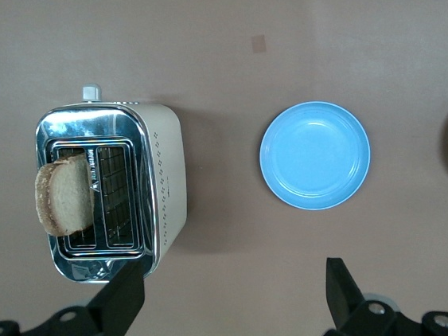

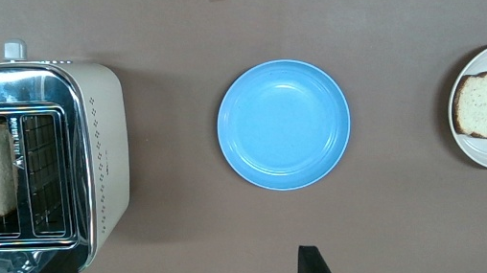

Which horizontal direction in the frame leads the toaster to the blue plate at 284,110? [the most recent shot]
right

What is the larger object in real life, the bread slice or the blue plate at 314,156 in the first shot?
the blue plate

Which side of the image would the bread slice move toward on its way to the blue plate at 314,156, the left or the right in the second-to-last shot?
right

